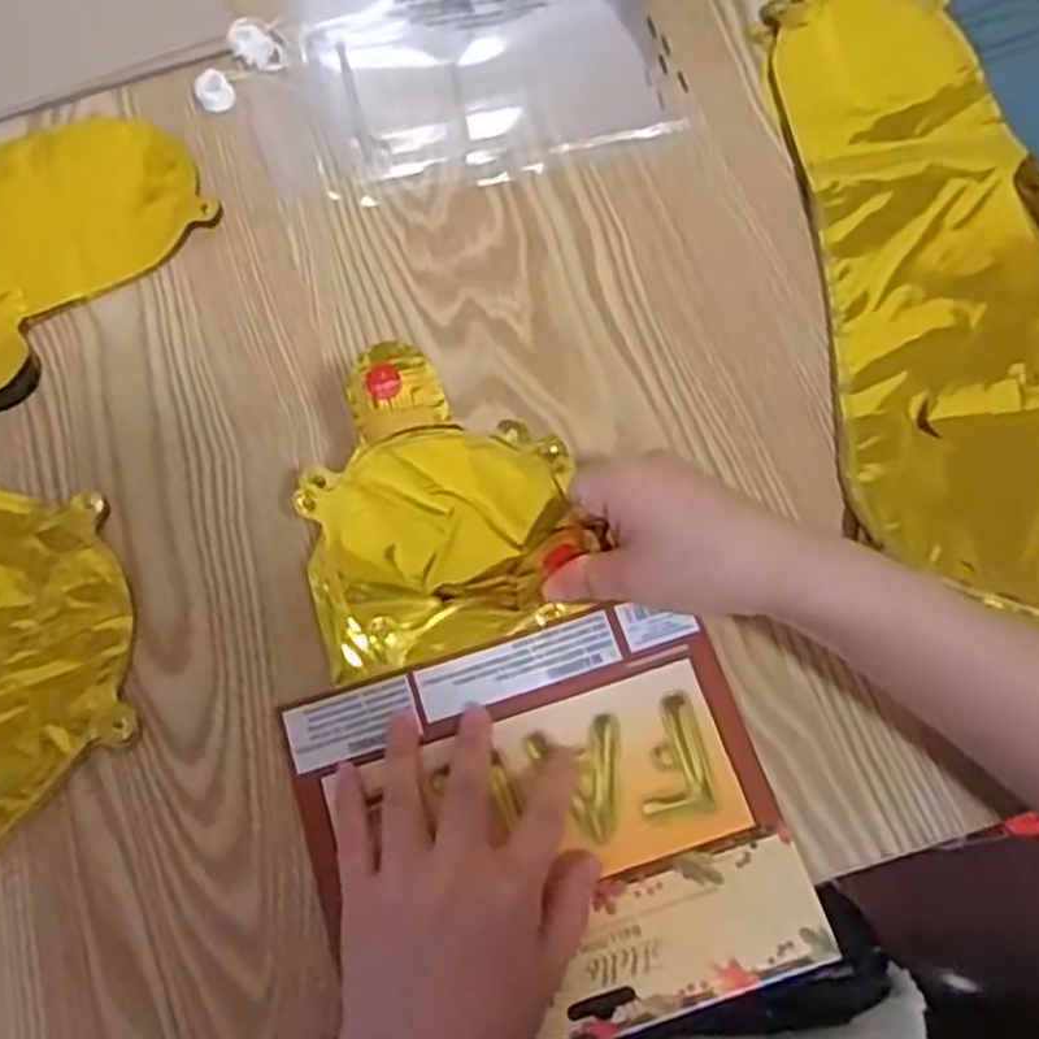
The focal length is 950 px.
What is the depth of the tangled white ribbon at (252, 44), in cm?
53.9
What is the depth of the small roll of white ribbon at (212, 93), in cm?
53.1
